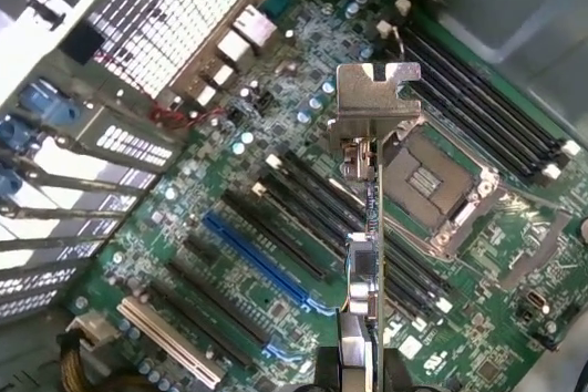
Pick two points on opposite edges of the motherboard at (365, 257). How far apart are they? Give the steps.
Physical span ≈ 28.8 cm
Endpoints: (194, 126), (522, 377)
Span in pixels = √((522 - 194)² + (377 - 126)²) = 413 px
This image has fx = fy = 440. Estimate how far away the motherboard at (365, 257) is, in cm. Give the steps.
Distance = focal length · physical span / span in pixels = 440 · 28.8 / 413 = 30.7 cm
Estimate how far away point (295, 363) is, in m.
0.304
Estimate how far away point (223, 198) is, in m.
0.295
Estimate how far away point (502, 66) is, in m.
0.294
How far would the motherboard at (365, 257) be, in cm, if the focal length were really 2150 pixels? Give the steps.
Distance = focal length · physical span / span in pixels = 2150 · 28.8 / 413 = 149.9 cm
